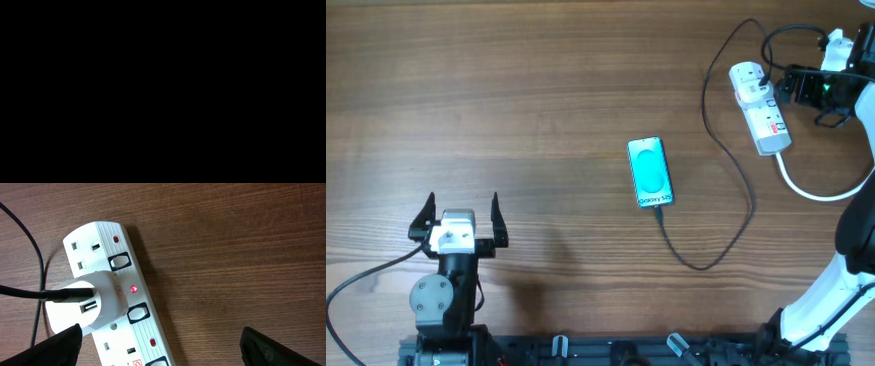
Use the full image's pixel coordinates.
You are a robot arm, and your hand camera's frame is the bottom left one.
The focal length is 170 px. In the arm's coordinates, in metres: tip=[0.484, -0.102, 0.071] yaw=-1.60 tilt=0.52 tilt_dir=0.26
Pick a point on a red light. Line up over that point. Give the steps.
Red light: at (133, 289)
Where the gripper would land: (174, 312)
Error right in the picture ≈ -0.039 m
Error up in the picture ≈ 0.024 m
Picture right, in the arm's axes = (cos(yaw), sin(yaw)) = (cos(-1.60), sin(-1.60)) = (-0.029, -1.000)
Picture up, in the arm's axes = (-sin(yaw), cos(yaw)) = (1.000, -0.029)
Move = error right * picture right + error up * picture up = -0.039 * (-0.029, -1.000) + 0.024 * (1.000, -0.029) = (0.025, 0.038) m
Goal = tip + move = (0.484, -0.102) + (0.025, 0.038) = (0.509, -0.064) m
Length of the move = sqrt(0.025^2 + 0.038^2) = 0.045 m
Lined up before the move (within 0.02 m)? 0.045 >= 0.02, so no
